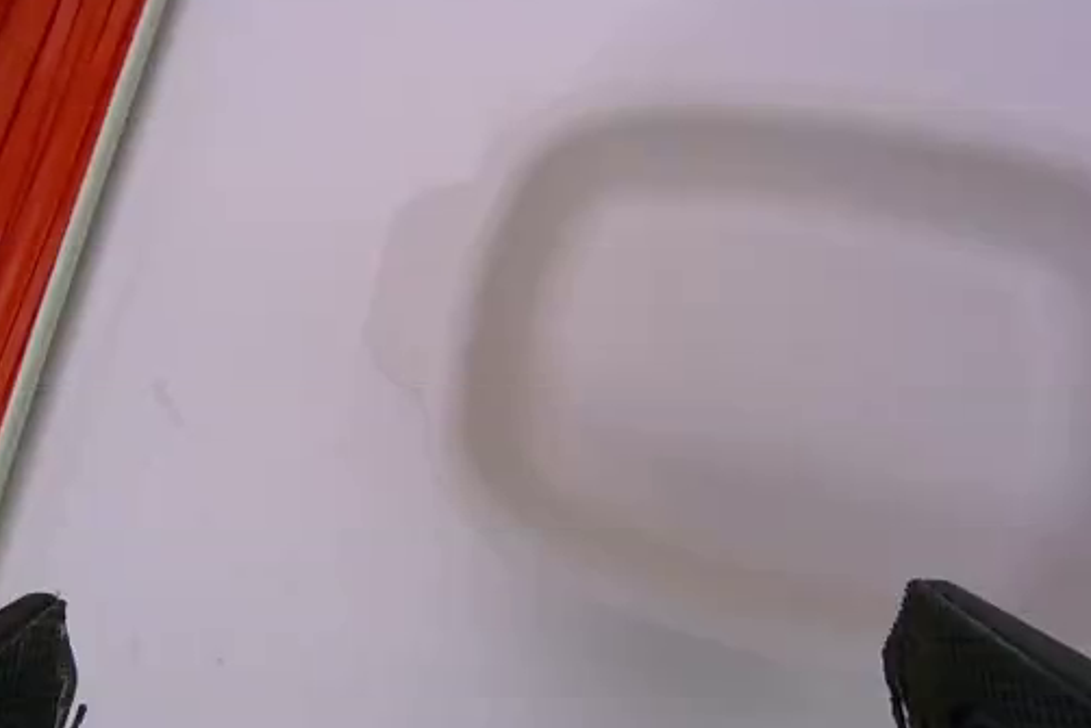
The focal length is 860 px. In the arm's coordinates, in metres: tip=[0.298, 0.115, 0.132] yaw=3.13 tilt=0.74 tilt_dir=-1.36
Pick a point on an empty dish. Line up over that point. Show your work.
Empty dish: at (763, 381)
Spot straight below the gripper: (588, 591)
Error right in the picture ≈ 0.051 m
Error up in the picture ≈ 0.059 m
Picture right, in the arm's axes = (cos(yaw), sin(yaw)) = (cos(3.13), sin(3.13)) = (-1.000, 0.012)
Picture up, in the arm's axes = (-sin(yaw), cos(yaw)) = (-0.012, -1.000)
Move = error right × picture right + error up × picture up = 0.051 × (-1.000, 0.012) + 0.059 × (-0.012, -1.000) = (-0.052, -0.058) m
Goal = tip + move = (0.298, 0.115) + (-0.052, -0.058) = (0.246, 0.057) m
Distance to move = √((-0.052)² + (-0.058)²) = 0.078 m
Lined up before moving (within 0.02 m)? 0.078 ≥ 0.02, so no
